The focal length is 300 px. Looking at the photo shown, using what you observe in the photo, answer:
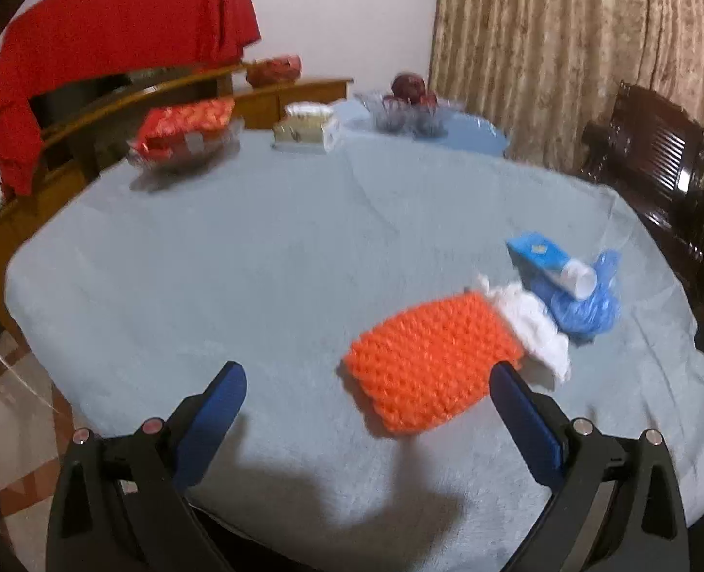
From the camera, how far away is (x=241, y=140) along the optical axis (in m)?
0.623

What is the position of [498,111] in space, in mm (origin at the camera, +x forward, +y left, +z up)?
(1826, -1124, 1364)

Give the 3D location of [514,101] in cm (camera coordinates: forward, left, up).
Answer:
(168.7, -120.4, 140.2)

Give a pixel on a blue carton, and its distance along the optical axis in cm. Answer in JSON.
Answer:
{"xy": [535, 253], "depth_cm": 26.4}

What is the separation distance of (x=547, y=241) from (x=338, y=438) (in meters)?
0.295

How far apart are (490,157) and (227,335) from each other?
20.75 inches

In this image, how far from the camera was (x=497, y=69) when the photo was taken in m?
1.626

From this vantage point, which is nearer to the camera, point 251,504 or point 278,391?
point 251,504

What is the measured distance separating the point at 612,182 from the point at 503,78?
1.269m

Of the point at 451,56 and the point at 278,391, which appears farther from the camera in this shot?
the point at 451,56

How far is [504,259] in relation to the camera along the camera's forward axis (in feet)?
0.957

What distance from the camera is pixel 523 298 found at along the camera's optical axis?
0.667 ft

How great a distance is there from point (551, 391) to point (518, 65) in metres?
2.401

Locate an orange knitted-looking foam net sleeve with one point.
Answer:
[431,360]

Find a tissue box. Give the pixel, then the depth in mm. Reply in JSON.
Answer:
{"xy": [303, 127], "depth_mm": 511}

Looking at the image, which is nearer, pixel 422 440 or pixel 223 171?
pixel 422 440

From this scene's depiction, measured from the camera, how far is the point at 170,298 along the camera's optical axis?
0.830 feet

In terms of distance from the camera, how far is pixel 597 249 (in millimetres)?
308

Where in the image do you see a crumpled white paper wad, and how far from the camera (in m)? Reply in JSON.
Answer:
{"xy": [535, 324], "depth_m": 0.188}

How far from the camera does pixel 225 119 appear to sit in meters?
0.490

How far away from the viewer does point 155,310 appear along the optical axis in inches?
9.51
